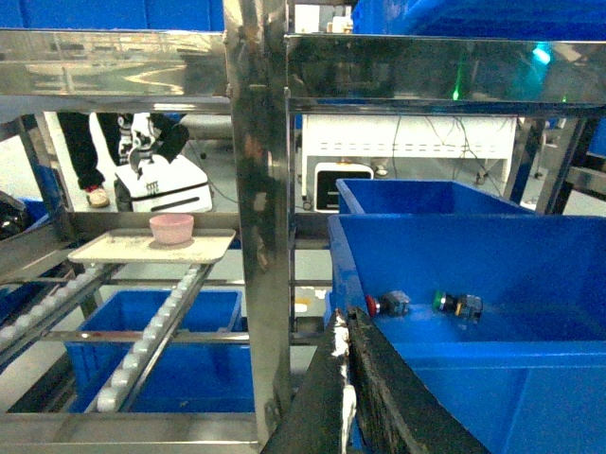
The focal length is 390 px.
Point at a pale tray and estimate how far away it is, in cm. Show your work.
Pixel: (105, 252)
Edges: (81, 247), (227, 247)
Apparent span = 227 − 81 = 146 px
Real span ≈ 36.1 cm
Distance = focal length × real span ÷ apparent span = 390 × 36.1 ÷ 146 = 96.4 cm
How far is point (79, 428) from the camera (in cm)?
44.4
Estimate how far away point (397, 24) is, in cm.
31.3
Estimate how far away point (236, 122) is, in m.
0.250
